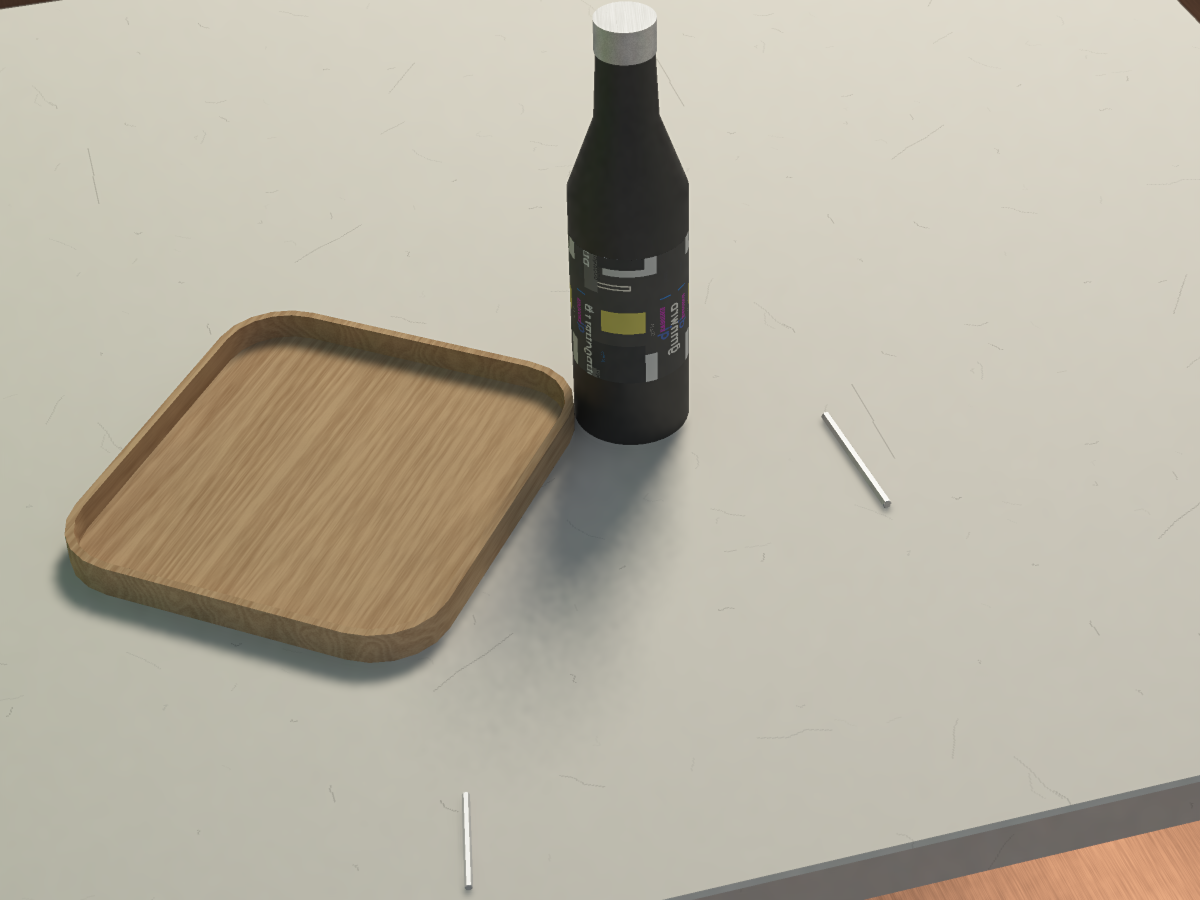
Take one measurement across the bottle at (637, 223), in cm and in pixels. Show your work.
True size ~ 5.8 cm
Edges: (568, 223), (688, 223)
Size in the image = 688 - 568 = 120 px
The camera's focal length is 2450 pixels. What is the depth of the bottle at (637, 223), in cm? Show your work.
Distance from the camera = focal length * true size / size in the image = 2450 * 5.8 / 120 = 118.4 cm
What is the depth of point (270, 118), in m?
1.52
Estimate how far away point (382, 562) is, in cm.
118.6
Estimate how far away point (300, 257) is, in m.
1.40
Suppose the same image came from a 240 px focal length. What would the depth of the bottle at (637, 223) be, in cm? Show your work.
Distance from the camera = focal length * true size / size in the image = 240 * 5.8 / 120 = 11.6 cm
